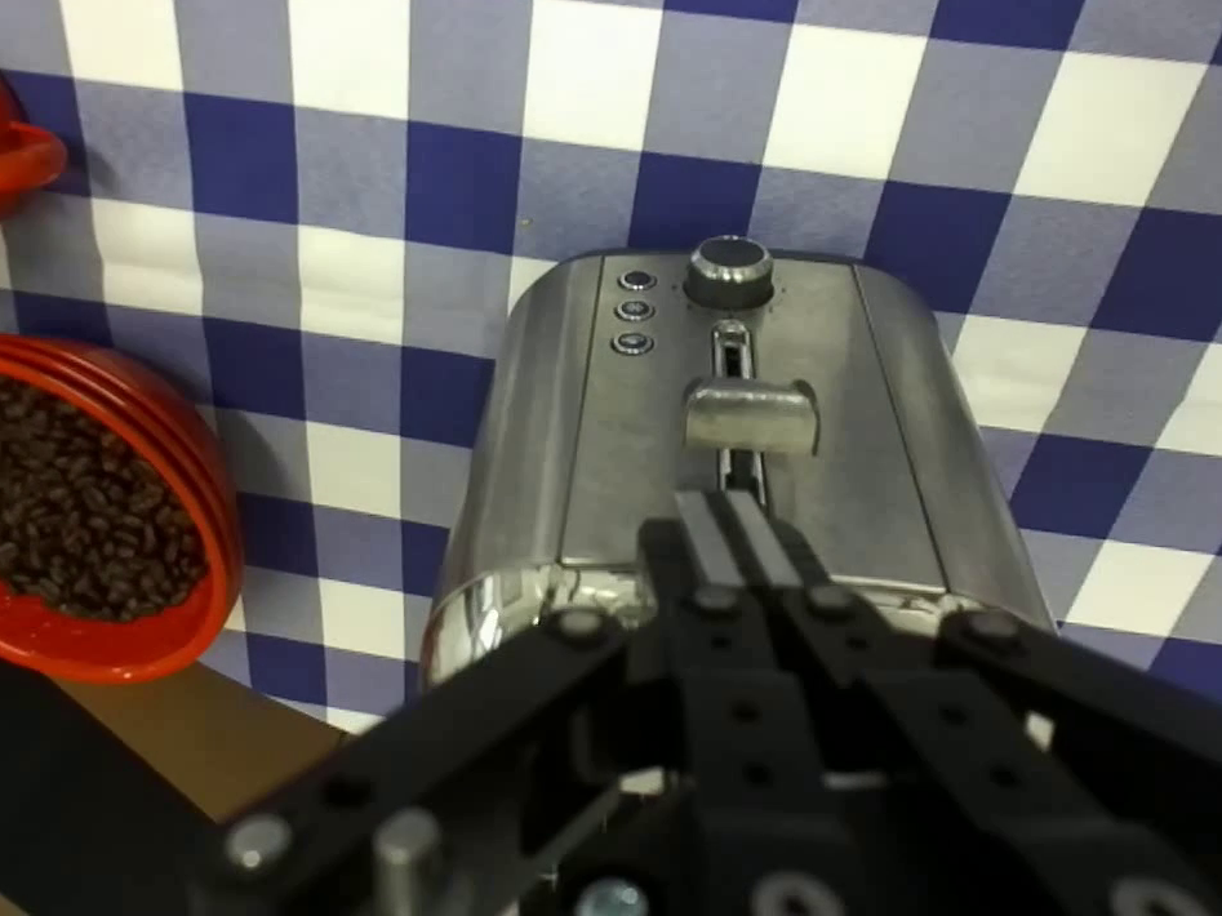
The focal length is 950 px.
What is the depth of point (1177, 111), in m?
0.290
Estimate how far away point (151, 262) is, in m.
0.370
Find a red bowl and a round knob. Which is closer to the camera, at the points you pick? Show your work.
Red bowl: pixel (79, 649), depth ≈ 41.3 cm
Round knob: pixel (727, 281), depth ≈ 27.9 cm
Compare the depths: 27.9 < 41.3
Closer to the camera: round knob
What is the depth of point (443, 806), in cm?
9.2
